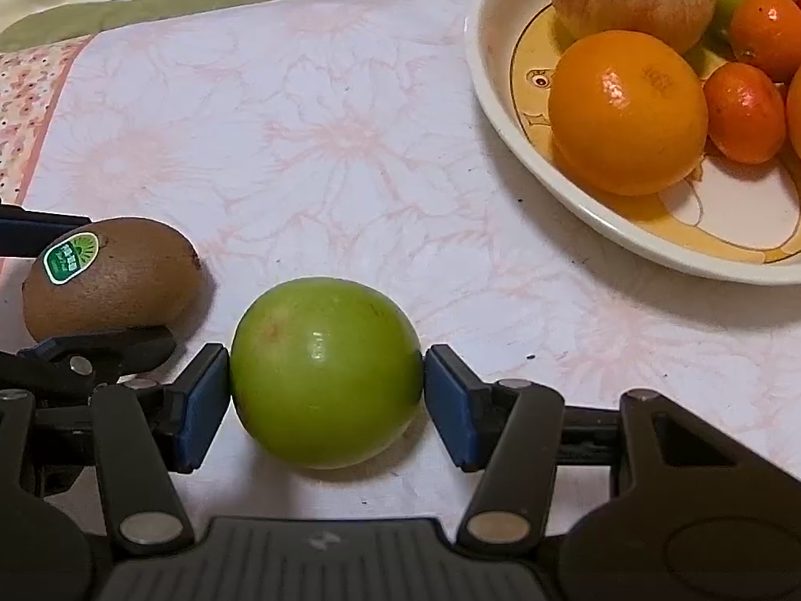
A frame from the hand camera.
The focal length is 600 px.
> Explaining to a person looking back at the camera: is the kiwi on their left or right relative to the green apple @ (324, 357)?
right
> Measuring each object's horizontal distance from the right edge of the image, which is closer, the green apple or the kiwi?
the green apple
